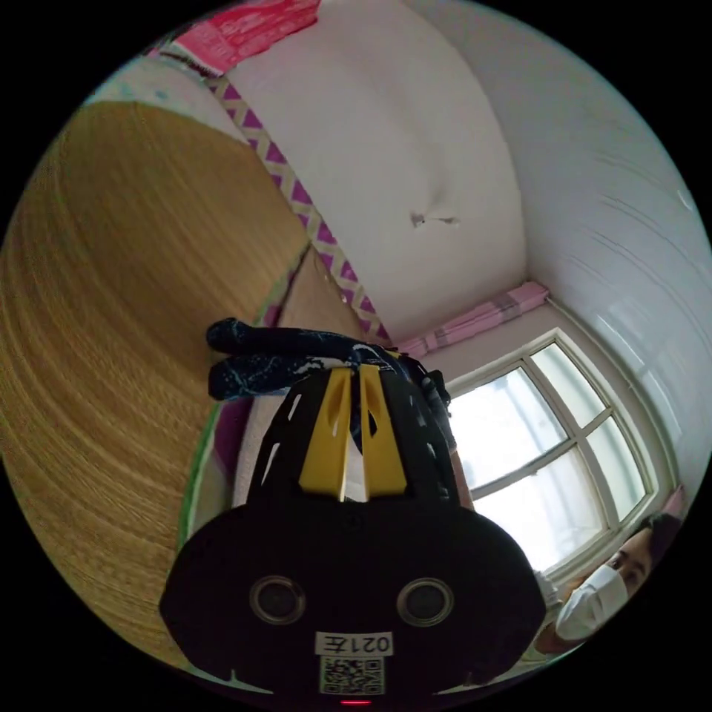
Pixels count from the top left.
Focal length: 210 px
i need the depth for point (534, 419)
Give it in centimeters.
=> 164.4 cm
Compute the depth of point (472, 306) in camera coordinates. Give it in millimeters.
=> 2435 mm
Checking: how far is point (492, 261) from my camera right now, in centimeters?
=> 199.6 cm
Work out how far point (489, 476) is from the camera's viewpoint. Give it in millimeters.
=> 1576 mm
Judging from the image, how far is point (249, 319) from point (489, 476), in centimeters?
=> 220.1 cm
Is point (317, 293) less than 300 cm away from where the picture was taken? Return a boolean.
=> true
